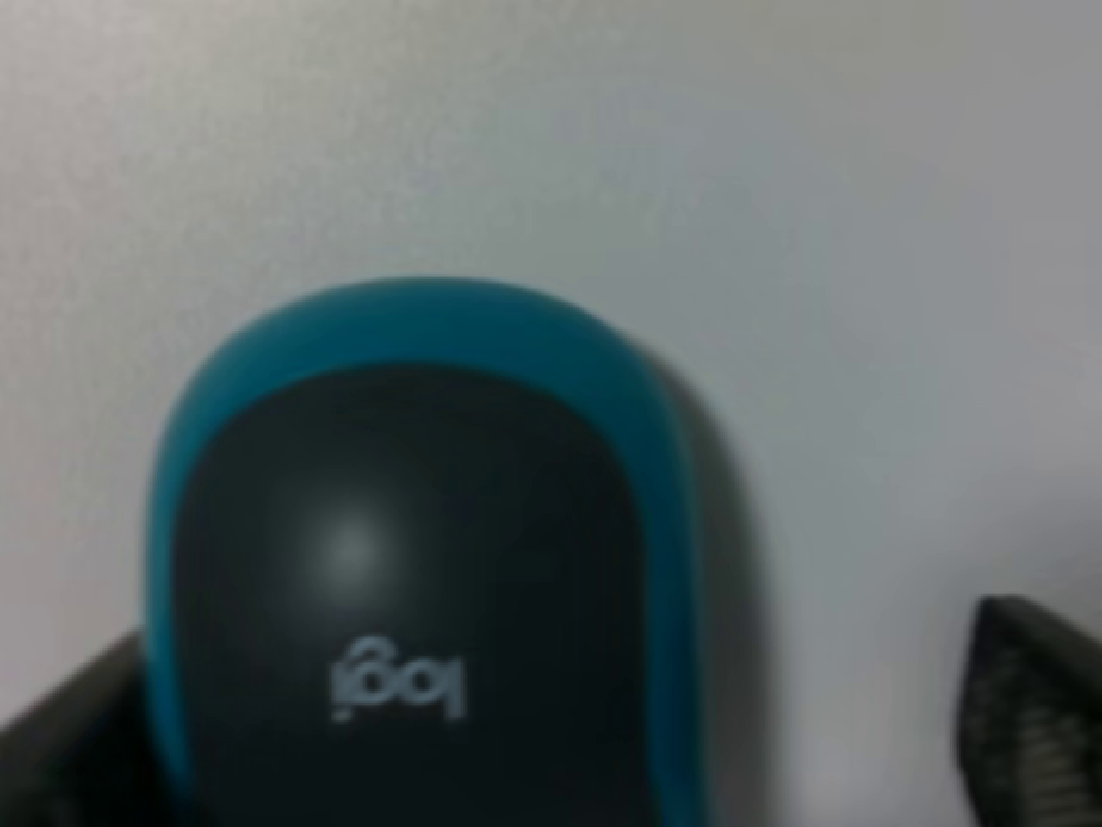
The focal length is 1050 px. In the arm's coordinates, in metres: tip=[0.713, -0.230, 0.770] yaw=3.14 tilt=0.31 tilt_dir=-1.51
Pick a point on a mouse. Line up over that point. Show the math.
Mouse: pixel (422, 571)
Spot straight below the gripper: (575, 675)
Error right in the image: about -0.014 m
Error up in the image: about 0.020 m
Image right, in the arm's axes = (cos(yaw), sin(yaw)) = (cos(3.14), sin(3.14)) = (-1.000, 0.002)
Image up, in the arm's axes = (-sin(yaw), cos(yaw)) = (-0.002, -1.000)
Move = error right * image right + error up * image up = -0.014 * (-1.000, 0.002) + 0.020 * (-0.002, -1.000) = (0.014, -0.020) m
Target = tip + move = (0.713, -0.230) + (0.014, -0.020) = (0.727, -0.250) m
Length of the move = sqrt(0.014^2 + (-0.020)^2) = 0.024 m
Lined up before the move (within 0.02 m)? 0.024 >= 0.02, so no
